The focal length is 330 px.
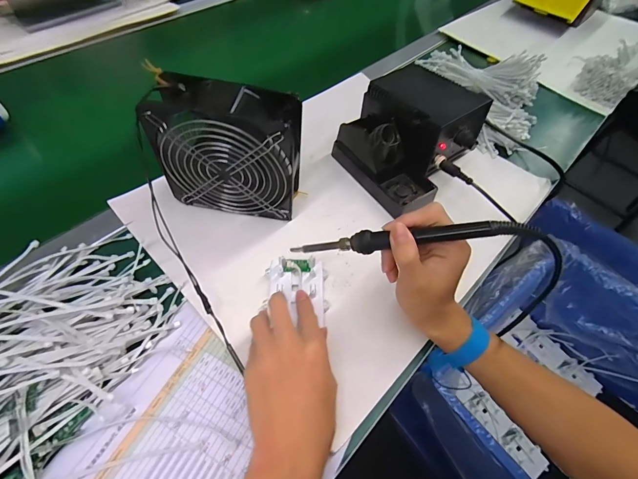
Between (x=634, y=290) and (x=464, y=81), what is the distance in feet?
1.519

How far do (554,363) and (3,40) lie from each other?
4.081 feet

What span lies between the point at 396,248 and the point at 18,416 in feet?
1.091

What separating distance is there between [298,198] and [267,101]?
139 mm

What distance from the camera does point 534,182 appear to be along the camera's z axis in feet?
1.583

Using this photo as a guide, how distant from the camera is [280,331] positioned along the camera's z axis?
28.2 cm

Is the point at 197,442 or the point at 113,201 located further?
the point at 113,201

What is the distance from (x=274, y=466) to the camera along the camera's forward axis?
23.0 cm

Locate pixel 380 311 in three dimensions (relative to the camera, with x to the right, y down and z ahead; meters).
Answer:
(0.069, 0.082, 0.372)

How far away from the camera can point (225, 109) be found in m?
0.301

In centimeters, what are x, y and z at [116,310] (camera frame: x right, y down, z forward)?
(-19.8, 6.9, 32.1)

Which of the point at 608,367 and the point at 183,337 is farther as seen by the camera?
the point at 608,367

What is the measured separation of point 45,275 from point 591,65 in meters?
0.899

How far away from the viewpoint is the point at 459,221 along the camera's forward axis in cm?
47.4

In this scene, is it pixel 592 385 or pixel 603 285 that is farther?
pixel 592 385

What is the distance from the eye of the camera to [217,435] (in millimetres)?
288

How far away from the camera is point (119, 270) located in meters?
0.359

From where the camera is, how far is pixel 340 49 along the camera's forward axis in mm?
1000

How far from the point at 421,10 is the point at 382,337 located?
189.3cm

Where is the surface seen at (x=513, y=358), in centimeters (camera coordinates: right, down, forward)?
(19.2, 11.7, 32.5)

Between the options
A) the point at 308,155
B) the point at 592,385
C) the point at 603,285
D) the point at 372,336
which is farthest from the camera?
the point at 592,385

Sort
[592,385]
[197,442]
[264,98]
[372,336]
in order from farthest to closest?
[592,385] → [372,336] → [264,98] → [197,442]

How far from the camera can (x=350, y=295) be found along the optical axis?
0.377 meters
